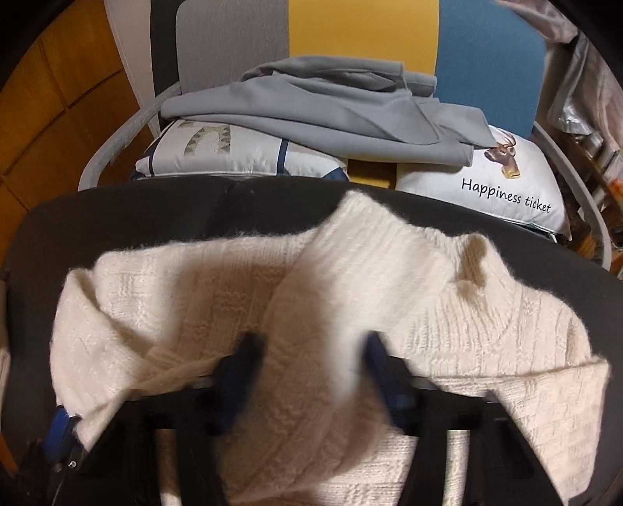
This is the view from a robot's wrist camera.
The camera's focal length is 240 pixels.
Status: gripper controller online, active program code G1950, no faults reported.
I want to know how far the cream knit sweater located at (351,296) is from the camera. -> The cream knit sweater located at (351,296) appears at a camera distance of 11.9 cm.
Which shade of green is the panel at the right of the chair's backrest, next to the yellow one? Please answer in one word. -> Blue
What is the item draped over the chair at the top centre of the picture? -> It is a piece of smooth grey fabric.
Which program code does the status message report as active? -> G1950
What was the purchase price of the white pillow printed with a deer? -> The purchase price of the pillow cannot be determined from the photo.
